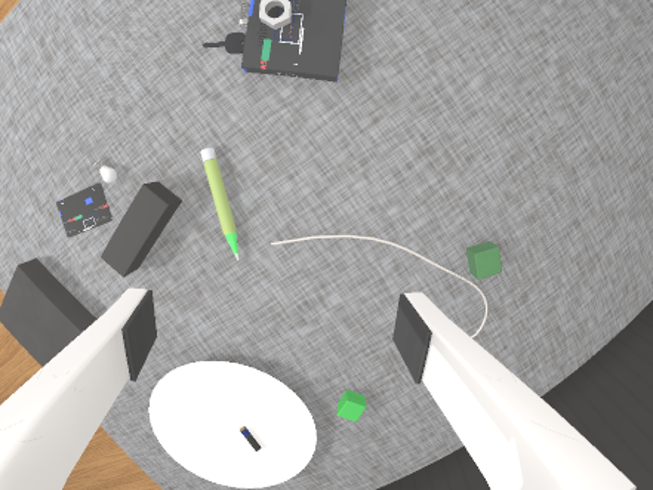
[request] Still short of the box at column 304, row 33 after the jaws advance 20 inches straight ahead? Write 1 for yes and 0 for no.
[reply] 0
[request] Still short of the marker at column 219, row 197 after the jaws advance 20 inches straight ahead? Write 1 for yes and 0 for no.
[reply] 0
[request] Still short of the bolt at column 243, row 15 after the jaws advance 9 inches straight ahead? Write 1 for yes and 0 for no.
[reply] 1
